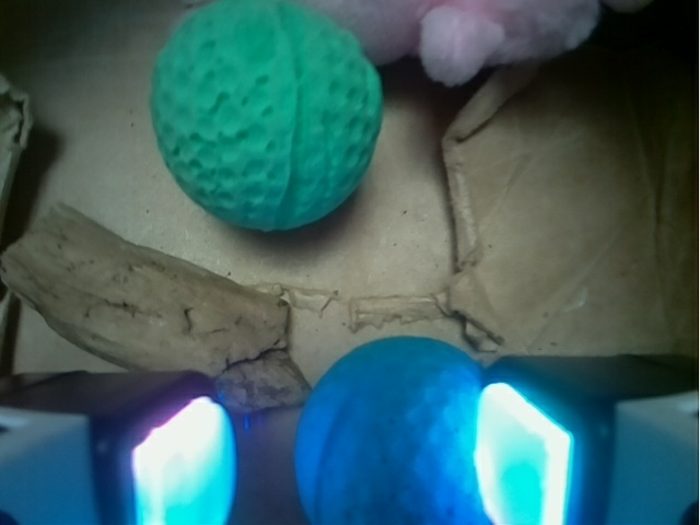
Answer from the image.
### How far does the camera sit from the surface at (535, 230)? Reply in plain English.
The photo places the surface at (535, 230) at a depth of 8.2 centimeters.

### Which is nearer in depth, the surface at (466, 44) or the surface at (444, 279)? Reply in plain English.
In the depth comparison of the surface at (466, 44) and the surface at (444, 279), the closer one is the surface at (466, 44).

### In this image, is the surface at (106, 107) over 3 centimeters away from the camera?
Yes

